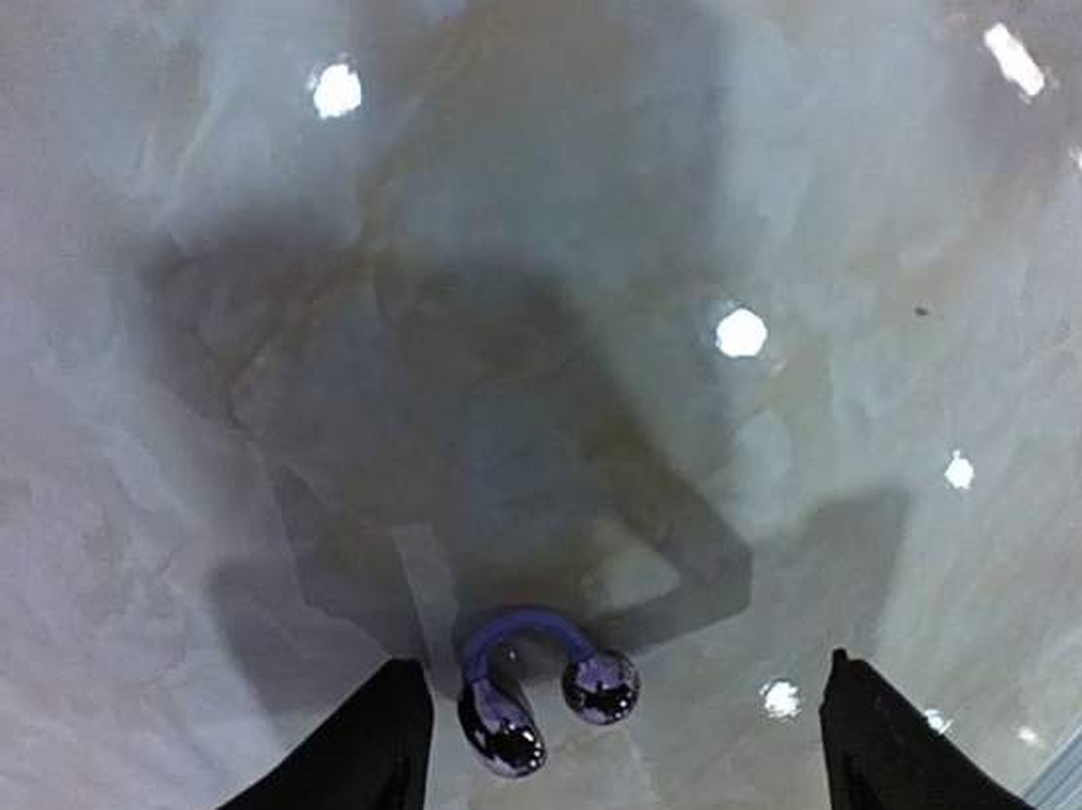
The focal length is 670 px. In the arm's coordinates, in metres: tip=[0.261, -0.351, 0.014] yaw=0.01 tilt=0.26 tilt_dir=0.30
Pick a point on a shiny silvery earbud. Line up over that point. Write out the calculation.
Shiny silvery earbud: at (600, 678)
Going straight down, the gripper lands at: (616, 671)
Gap right in the picture ≈ -0.003 m
Gap up in the picture ≈ -0.001 m
Picture right, in the arm's axes = (cos(yaw), sin(yaw)) = (cos(0.01), sin(0.01)) = (1.000, 0.010)
Picture up, in the arm's axes = (-sin(yaw), cos(yaw)) = (-0.010, 1.000)
Move = gap right * picture right + gap up * picture up = -0.003 * (1.000, 0.010) + (-0.001) * (-0.010, 1.000) = (-0.003, -0.001) m
Goal = tip + move = (0.261, -0.351) + (-0.003, -0.001) = (0.258, -0.352) m
Distance to move = sqrt((-0.003)^2 + (-0.001)^2) = 0.003 m
Lined up already (within 0.02 m)? 0.003 < 0.02, so yes
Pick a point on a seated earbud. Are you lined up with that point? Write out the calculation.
Seated earbud: at (495, 718)
Going straight down, the gripper lands at: (616, 671)
Gap right in the picture ≈ -0.020 m
Gap up in the picture ≈ -0.002 m
Picture right, in the arm's axes = (cos(yaw), sin(yaw)) = (cos(0.01), sin(0.01)) = (1.000, 0.010)
Picture up, in the arm's axes = (-sin(yaw), cos(yaw)) = (-0.010, 1.000)
Move = gap right * picture right + gap up * picture up = -0.020 * (1.000, 0.010) + (-0.002) * (-0.010, 1.000) = (-0.020, -0.002) m
Goal = tip + move = (0.261, -0.351) + (-0.020, -0.002) = (0.241, -0.353) m
Distance to move = sqrt((-0.020)^2 + (-0.002)^2) = 0.02010 m
Lined up (within 0.02 m)? 0.02010 >= 0.02, so no
